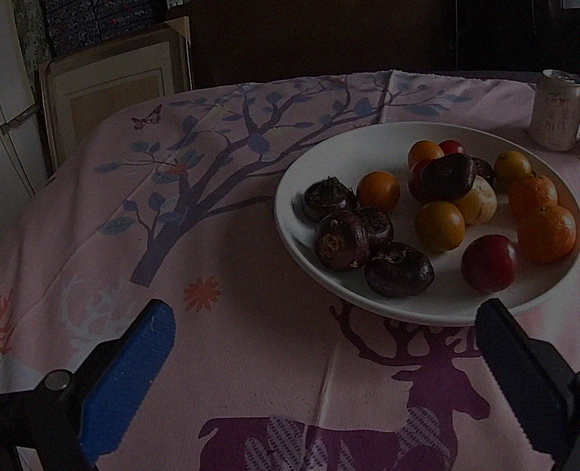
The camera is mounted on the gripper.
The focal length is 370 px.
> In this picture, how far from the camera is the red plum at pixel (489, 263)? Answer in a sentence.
The red plum at pixel (489, 263) sits about 0.207m away.
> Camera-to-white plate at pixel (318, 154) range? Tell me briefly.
Estimated at 0.345m.
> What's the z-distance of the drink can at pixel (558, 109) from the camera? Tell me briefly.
0.321m, roughly.
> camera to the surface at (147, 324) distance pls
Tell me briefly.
About 0.100m.
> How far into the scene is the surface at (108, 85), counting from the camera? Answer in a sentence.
I'd estimate 1.110m.
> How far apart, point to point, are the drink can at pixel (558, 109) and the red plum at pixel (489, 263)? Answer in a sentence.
The distance is about 0.266m.
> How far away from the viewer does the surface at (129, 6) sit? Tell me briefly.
About 1.069m.
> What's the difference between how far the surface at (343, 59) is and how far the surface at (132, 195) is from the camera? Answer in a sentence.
The surface at (343, 59) is farther by 0.681m.
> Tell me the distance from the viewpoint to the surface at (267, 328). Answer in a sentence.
That's 0.245m.
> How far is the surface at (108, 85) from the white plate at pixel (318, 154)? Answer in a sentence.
It comes to 1.108m.
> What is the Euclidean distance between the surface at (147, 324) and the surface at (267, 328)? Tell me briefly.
Best guess: 0.151m.
